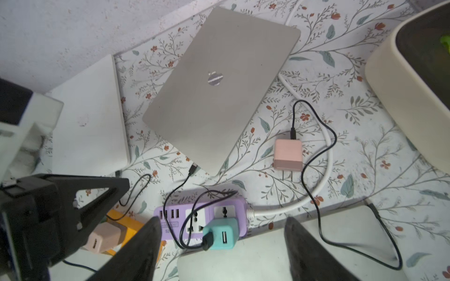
Q1. Does the pink charger stretch wider than 9 centimetres? Yes or no?
A1. No

Q2. If I drew a straight line from the pink charger at <288, 155> to the purple power strip at <177, 211>, how long would it be?
A2. 20.3 centimetres

Q3. Which is closer to where the photo was taken from, the laptop at <202, 108> or the purple power strip?
A3. The purple power strip

Q4. Give an estimate of the overall length of the laptop at <202, 108>.
A4. 30.3 centimetres

Q5. Say the depth of the pink charger.
A5. 24.5 centimetres

